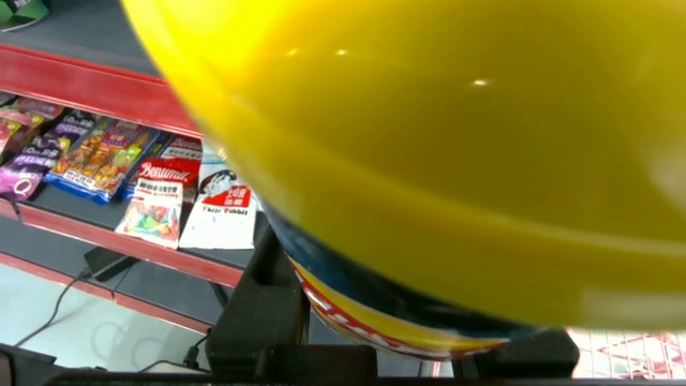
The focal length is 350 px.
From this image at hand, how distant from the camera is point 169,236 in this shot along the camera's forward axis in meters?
0.629

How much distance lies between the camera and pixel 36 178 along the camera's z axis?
691 mm

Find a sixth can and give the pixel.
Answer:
(450, 139)

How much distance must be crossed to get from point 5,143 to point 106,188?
0.919 ft

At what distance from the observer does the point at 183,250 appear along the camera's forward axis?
625mm

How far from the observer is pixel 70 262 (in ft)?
3.394

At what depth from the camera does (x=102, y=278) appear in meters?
1.021

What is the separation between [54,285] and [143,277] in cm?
33.4

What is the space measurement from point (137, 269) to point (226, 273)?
58.0 cm

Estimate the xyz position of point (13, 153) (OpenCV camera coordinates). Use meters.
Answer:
(-0.703, -0.079, 0.737)

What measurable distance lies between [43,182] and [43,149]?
9.3cm

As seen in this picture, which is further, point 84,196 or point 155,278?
point 155,278

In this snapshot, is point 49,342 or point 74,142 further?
point 49,342

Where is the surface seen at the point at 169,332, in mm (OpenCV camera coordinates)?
(-513, 419, 1026)

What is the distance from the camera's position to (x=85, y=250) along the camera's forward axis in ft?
3.438

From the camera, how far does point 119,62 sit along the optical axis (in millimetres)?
260

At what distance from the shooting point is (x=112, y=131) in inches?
29.12

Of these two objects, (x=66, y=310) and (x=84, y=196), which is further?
(x=66, y=310)
